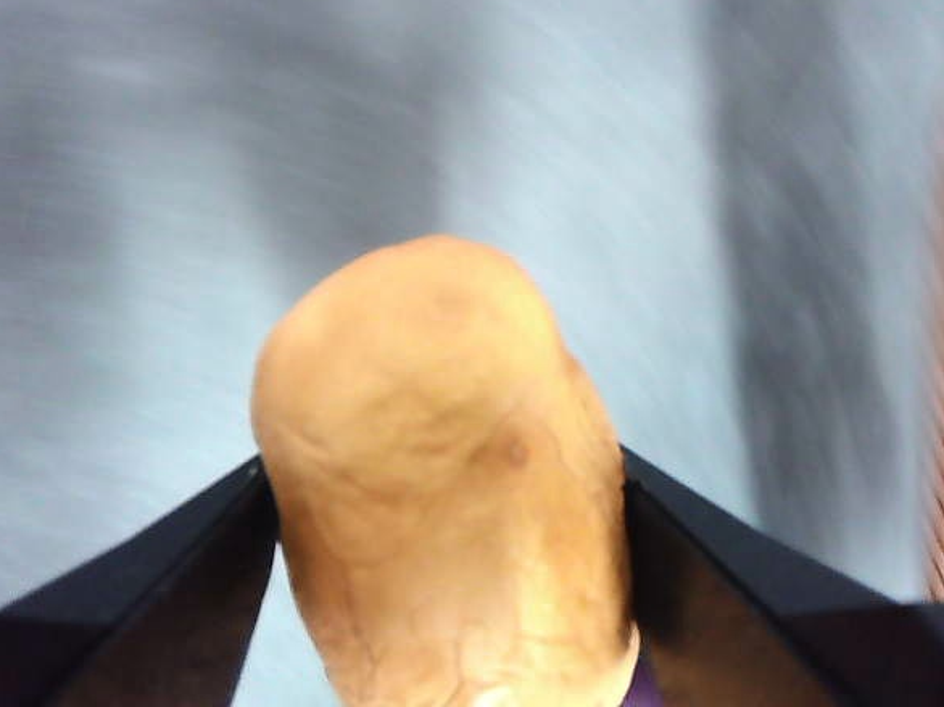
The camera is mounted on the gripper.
Input: In this image, how far are the gripper's fingertips from the potato at <450, 482>?
A) 15.6 cm
B) 3.9 cm
C) 7.8 cm
Output: B
